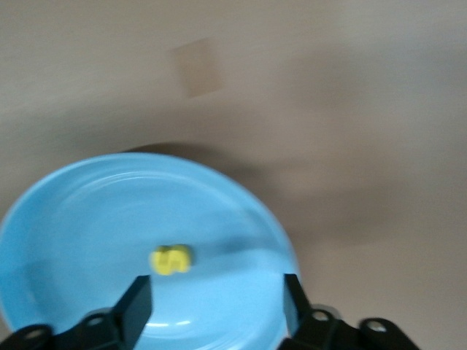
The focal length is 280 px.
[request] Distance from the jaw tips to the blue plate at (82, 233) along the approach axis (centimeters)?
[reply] Estimated 3.0 cm.
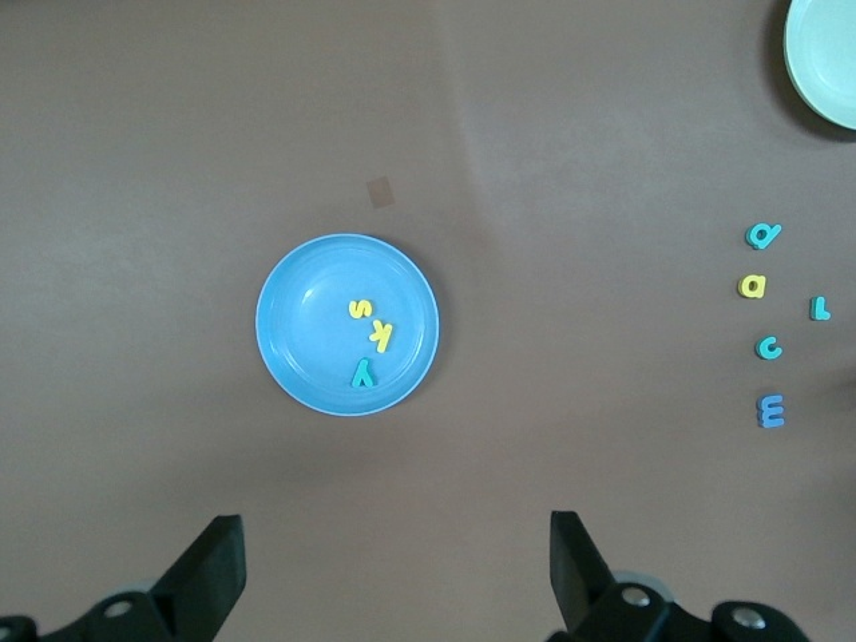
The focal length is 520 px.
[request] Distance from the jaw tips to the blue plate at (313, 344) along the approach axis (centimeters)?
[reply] Estimated 41.7 cm.
